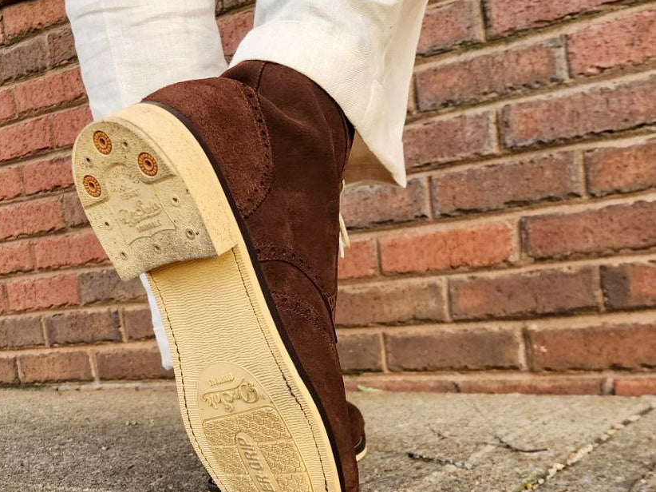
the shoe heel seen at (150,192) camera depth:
75.7 cm
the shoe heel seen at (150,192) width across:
8.3 cm
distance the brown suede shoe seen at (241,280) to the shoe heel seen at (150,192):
8.0 cm
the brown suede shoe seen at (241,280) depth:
77.6 cm
